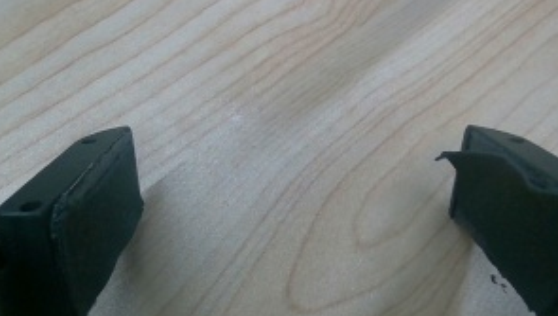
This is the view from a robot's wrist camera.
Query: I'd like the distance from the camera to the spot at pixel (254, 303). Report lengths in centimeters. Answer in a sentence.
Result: The z-distance from the camera to the spot at pixel (254, 303) is 9.4 centimetres.
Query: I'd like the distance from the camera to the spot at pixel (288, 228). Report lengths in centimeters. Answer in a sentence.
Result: The z-distance from the camera to the spot at pixel (288, 228) is 10.2 centimetres.
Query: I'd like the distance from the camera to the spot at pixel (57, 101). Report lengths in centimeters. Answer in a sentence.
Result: The z-distance from the camera to the spot at pixel (57, 101) is 11.5 centimetres.
